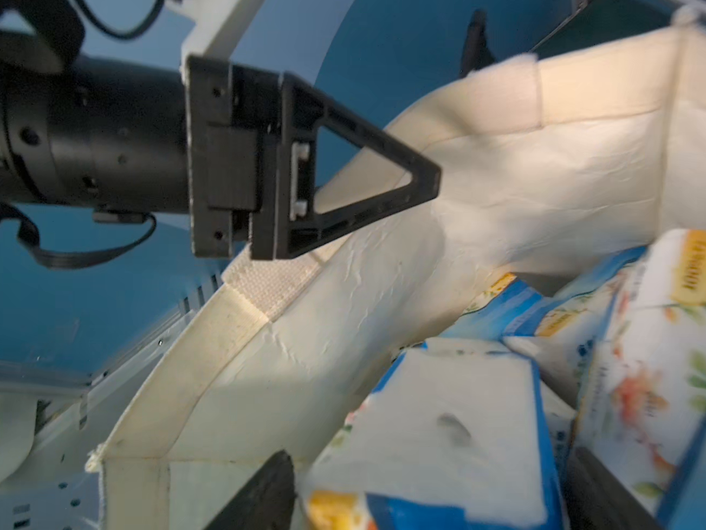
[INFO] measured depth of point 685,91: 13.1 cm
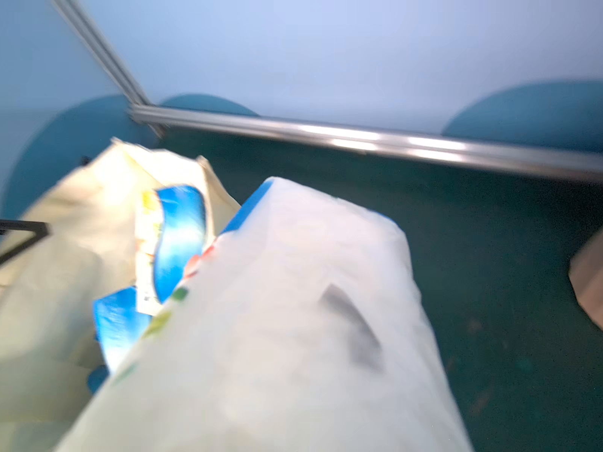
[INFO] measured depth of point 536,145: 44.3 cm
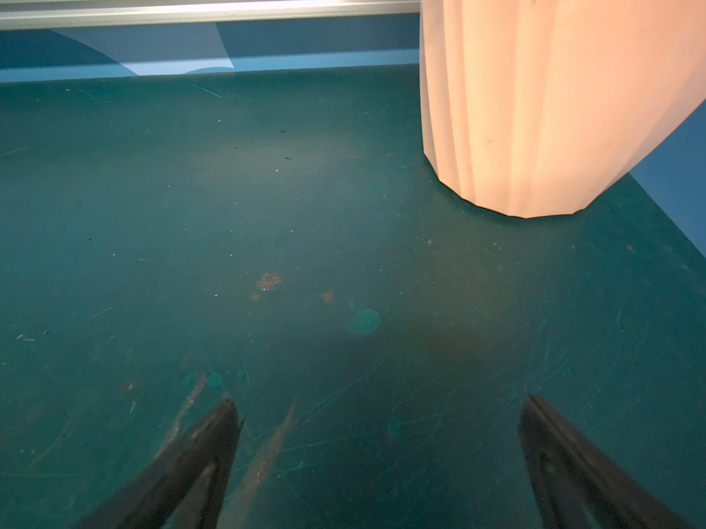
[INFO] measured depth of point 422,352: 17.2 cm
